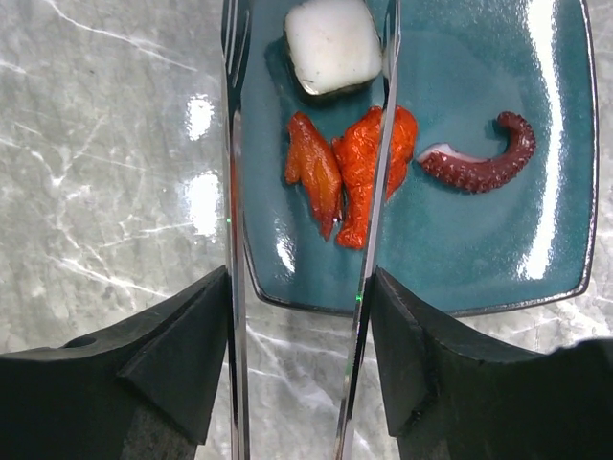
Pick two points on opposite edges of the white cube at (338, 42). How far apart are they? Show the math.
Real size ≈ 4.3 cm
Endpoints: (289, 53), (378, 35)
Size in the image = sqrt((378 - 289)^2 + (53 - 35)^2) = 91 px
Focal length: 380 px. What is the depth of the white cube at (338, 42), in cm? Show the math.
Depth = focal length * real size / size in the image = 380 * 4.3 / 91 = 18.0 cm
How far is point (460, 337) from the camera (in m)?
0.079
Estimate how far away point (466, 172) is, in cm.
18.4
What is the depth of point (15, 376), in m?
0.045
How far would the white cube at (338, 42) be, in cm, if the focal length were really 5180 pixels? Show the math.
Depth = focal length * real size / size in the image = 5180 * 4.3 / 91 = 244.8 cm
